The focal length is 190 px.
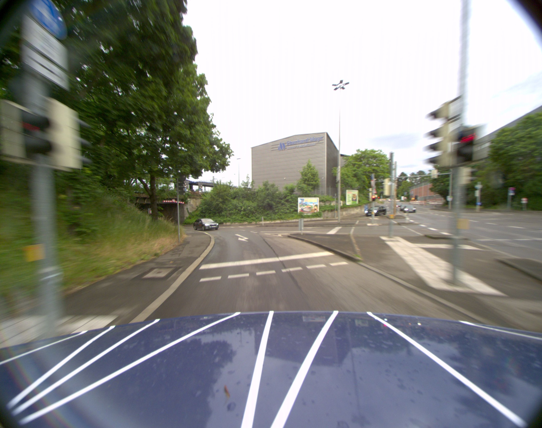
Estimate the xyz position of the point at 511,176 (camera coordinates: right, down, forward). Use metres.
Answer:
(38.17, -6.39, 30.30)

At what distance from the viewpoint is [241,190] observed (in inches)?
1539

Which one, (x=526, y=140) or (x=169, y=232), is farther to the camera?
(x=526, y=140)

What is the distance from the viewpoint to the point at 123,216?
1144 centimetres

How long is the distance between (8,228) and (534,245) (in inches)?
687

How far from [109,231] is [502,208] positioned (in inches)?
2188

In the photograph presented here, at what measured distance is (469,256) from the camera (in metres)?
6.14

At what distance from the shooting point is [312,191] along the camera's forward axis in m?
33.8

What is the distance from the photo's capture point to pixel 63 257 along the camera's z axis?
486 cm

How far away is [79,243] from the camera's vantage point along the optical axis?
5.76 meters

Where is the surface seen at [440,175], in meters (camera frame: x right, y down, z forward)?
(3.14, -0.76, 3.54)

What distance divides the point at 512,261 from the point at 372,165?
4633 cm

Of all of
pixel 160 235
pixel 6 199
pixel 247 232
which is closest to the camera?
pixel 6 199

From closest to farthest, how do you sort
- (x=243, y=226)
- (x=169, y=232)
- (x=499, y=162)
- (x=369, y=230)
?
(x=169, y=232), (x=369, y=230), (x=243, y=226), (x=499, y=162)

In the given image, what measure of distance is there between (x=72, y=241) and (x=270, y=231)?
1436cm

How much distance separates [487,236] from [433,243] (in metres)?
4.42

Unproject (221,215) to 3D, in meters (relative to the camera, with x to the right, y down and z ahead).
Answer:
(-9.39, -0.10, 35.06)

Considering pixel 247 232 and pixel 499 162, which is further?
pixel 499 162

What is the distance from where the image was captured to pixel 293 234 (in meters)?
15.4

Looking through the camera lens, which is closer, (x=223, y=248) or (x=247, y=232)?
(x=223, y=248)

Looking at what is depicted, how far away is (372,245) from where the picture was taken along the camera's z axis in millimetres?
9151

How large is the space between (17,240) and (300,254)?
8368mm

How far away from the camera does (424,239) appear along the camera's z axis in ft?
32.3
